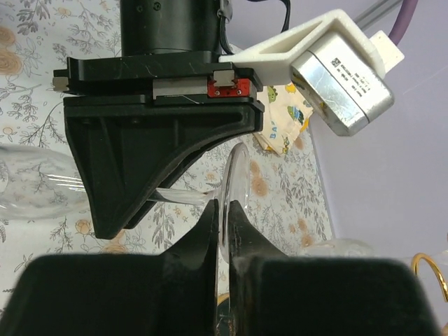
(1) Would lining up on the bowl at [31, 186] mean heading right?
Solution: No
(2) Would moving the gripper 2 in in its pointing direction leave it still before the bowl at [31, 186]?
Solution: Yes
